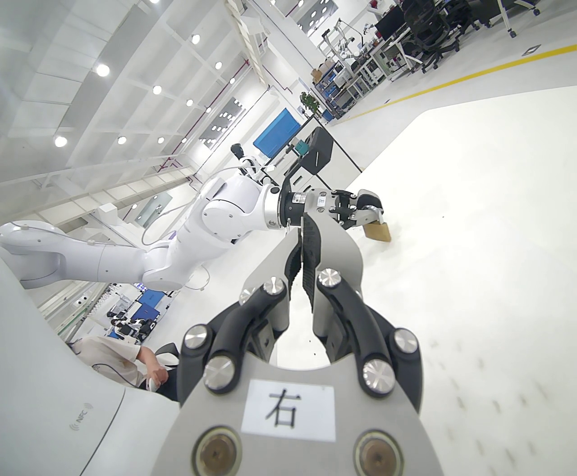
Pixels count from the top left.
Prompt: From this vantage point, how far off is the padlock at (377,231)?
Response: I'd say 13.5 inches.

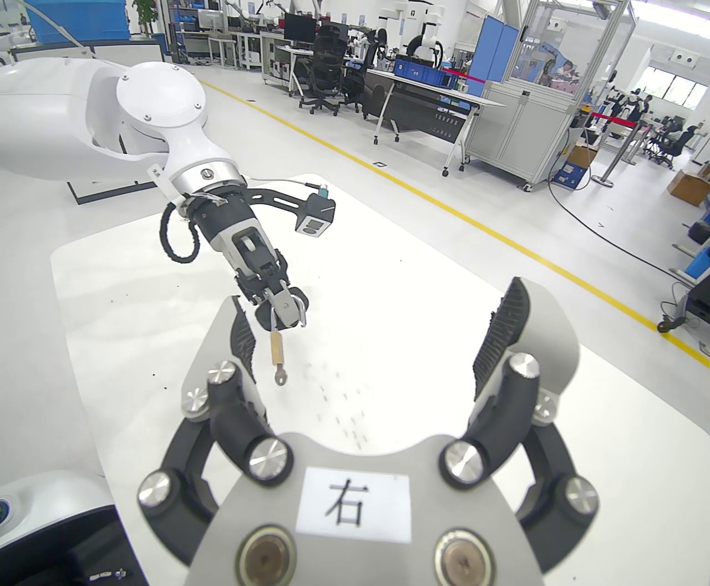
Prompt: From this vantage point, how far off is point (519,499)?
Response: I'd say 10.7 inches.

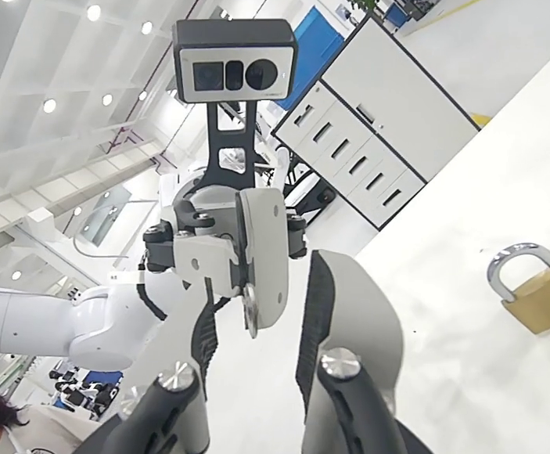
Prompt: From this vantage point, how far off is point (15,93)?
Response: I'd say 162.9 inches.

